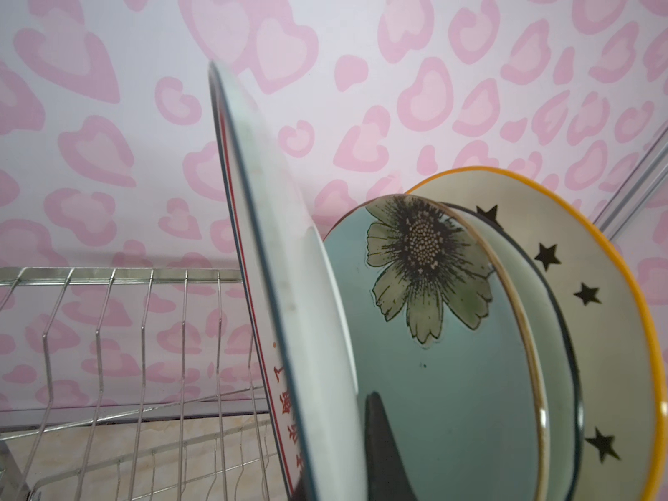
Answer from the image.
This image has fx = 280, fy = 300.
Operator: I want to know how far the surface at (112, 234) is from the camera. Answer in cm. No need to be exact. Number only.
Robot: 33
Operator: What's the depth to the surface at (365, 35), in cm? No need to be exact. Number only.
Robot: 28
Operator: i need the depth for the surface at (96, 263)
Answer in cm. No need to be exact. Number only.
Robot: 34
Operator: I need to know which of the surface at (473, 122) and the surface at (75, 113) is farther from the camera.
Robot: surface at (473, 122)
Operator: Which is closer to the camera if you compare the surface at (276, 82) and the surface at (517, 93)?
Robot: surface at (276, 82)
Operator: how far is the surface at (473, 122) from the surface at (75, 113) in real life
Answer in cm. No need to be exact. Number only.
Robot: 42
